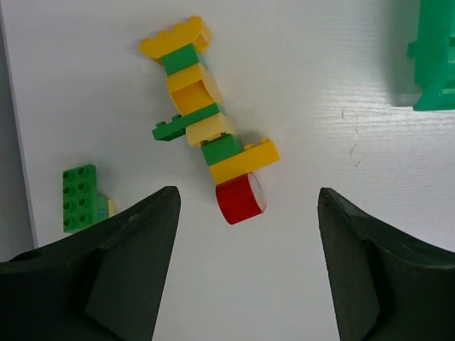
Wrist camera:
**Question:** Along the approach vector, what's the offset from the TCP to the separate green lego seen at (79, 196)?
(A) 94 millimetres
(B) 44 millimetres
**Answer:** (A) 94 millimetres

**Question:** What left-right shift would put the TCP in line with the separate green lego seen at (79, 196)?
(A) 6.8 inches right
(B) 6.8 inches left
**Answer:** (B) 6.8 inches left

